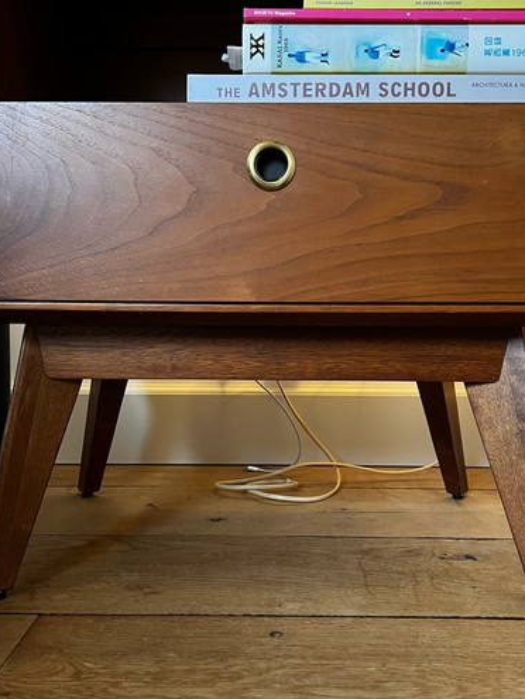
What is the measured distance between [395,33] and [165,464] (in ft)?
2.60

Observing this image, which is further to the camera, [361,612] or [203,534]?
[203,534]

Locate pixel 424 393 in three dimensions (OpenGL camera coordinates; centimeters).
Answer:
(21, -6, -92)

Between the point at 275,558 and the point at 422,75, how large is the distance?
1.60ft

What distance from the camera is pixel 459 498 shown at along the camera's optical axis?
98cm

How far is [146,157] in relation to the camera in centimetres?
59

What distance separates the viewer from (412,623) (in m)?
0.59

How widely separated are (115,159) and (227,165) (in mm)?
94

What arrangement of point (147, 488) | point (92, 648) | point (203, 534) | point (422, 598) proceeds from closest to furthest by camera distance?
point (92, 648), point (422, 598), point (203, 534), point (147, 488)

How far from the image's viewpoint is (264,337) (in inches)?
25.3

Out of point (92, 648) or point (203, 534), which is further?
point (203, 534)

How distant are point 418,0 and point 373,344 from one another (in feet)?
0.97

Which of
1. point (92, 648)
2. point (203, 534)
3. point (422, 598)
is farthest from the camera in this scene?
point (203, 534)

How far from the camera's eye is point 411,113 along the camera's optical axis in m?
0.59

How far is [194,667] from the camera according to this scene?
51 cm

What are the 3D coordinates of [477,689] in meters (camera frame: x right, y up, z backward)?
(0.15, -0.24, -0.48)

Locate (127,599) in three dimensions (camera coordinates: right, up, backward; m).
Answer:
(-0.12, -0.23, -0.64)

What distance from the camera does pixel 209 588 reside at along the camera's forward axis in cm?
66

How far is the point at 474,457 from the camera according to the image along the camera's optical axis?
1189 mm

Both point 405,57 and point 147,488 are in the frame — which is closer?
point 405,57

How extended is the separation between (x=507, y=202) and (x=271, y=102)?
0.70 ft

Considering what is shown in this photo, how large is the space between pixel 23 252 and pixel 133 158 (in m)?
0.12

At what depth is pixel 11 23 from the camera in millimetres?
722
